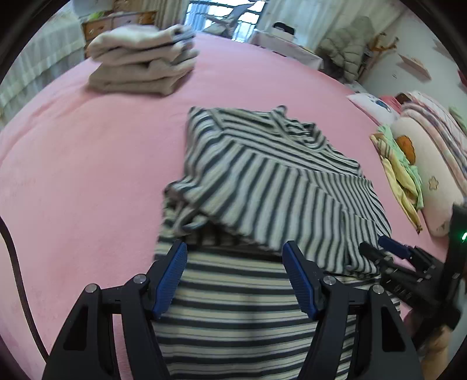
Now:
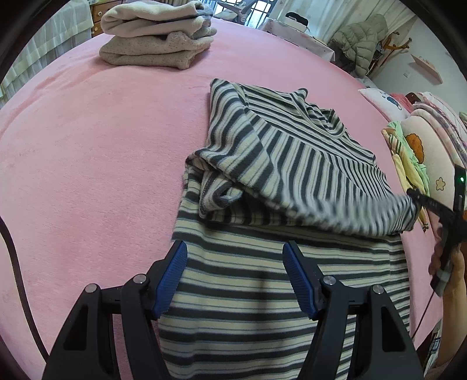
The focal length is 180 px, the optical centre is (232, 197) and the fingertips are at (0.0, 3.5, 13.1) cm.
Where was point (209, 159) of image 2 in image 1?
[177, 191]
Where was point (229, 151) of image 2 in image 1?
[196, 183]
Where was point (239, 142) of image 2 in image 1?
[205, 174]
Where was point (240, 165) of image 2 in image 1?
[203, 196]
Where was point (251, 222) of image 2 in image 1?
[221, 243]
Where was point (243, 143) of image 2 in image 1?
[209, 175]
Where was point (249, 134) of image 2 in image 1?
[215, 164]
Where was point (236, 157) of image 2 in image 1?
[200, 189]
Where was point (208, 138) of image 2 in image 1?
[183, 168]
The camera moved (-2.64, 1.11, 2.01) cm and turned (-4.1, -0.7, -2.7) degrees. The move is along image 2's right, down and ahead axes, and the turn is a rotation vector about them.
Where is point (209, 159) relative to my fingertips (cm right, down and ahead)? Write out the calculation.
Match in image 1: (177, 191)
Lens distortion: small
Corrected for the turn = (177, 191) rotated by (4.1, 0.7, 2.7) degrees = (180, 176)
Shift in x = 180 − 209 = -29 px
Pixels from centre = 180 − 232 = -52 px
Depth = (focal length × move right − pixels from centre × move ahead) / shift = (180 × (-2.64) − (-52) × 2.01) / (-29) = (-475.2 − (-104.52)) / (-29) = -370.68 / (-29) = 12.8 cm
Right of the camera = (x − centre x) × depth / focal length = (209 − 232) × 12.8 / 180 = -1.6 cm
Down from the camera = (y − centre y) × depth / focal length = (159 − 197) × 12.8 / 180 = -2.7 cm
Offset = (right, down, depth) − fingertips = (-1.6, -2.7, 12.8) − (0.0, 3.5, 13.1) = (-1.6, -6.2, -0.3) cm
If I closed now, would that point be between the fingertips? no
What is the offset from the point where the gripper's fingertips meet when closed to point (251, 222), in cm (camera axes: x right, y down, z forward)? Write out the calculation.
Match in image 1: (221, 243)
Lens distortion: small
Corrected for the turn = (221, 243) rotated by (4.1, 0.7, 2.7) degrees = (222, 229)
Shift in x = 222 − 251 = -29 px
Pixels from centre = 222 − 232 = -10 px
Depth = (focal length × move right − pixels from centre × move ahead) / shift = (180 × (-2.64) − (-10) × 2.01) / (-29) = (-475.2 − (-20.1)) / (-29) = -455.1 / (-29) = 15.7 cm
Right of the camera = (x − centre x) × depth / focal length = (251 − 232) × 15.7 / 180 = 1.7 cm
Down from the camera = (y − centre y) × depth / focal length = (222 − 197) × 15.7 / 180 = 2.2 cm
Offset = (right, down, depth) − fingertips = (1.7, 2.2, 15.7) − (0.0, 3.5, 13.1) = (1.7, -1.3, 2.6) cm
If I closed now, would that point be between the fingertips? no
